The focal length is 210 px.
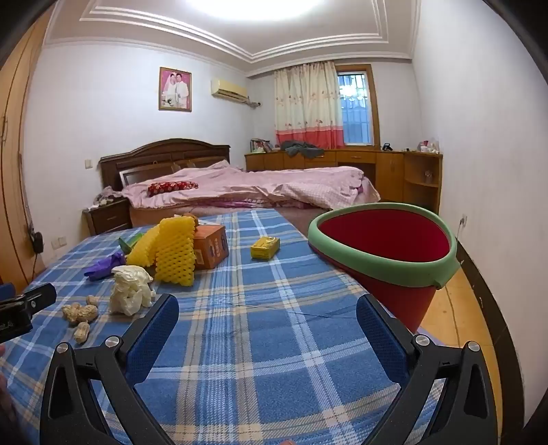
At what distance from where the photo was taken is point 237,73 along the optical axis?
3.10 meters

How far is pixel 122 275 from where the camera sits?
17.4cm

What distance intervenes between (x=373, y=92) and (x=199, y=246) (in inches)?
147.45

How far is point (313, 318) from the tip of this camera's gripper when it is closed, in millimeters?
62

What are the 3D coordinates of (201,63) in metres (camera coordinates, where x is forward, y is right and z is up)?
(2.369, -1.054, 2.650)

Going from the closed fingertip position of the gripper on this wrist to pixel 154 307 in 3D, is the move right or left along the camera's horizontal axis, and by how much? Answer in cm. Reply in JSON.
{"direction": "left", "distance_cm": 5.6}

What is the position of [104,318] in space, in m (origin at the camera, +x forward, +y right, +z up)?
(0.164, -0.177, -0.090)

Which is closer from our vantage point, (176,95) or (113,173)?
(113,173)

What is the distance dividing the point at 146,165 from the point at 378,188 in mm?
3079

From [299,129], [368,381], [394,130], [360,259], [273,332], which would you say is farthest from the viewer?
[299,129]

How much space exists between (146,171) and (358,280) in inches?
96.99

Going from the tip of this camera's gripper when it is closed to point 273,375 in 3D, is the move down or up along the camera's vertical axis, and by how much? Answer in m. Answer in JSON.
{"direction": "down", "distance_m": 0.055}

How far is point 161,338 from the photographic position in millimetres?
83

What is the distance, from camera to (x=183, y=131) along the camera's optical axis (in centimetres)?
246.2

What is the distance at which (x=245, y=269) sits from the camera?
25.6 centimetres

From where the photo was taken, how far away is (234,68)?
2944 millimetres

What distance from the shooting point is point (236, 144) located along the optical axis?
11.461 ft

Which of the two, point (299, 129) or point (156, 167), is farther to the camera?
point (299, 129)

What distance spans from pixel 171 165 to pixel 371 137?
310.6 cm

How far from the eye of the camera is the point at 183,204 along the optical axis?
4.279 feet

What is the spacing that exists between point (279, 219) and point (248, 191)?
0.68 metres

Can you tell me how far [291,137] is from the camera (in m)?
3.49

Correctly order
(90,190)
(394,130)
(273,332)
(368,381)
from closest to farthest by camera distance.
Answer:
1. (368,381)
2. (273,332)
3. (90,190)
4. (394,130)

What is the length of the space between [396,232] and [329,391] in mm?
363

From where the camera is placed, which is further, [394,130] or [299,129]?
[299,129]

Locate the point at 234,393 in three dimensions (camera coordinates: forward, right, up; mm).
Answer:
(103, -21, -98)

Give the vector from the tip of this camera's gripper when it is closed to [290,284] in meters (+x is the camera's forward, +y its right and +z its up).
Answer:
(0.090, 0.022, -0.016)
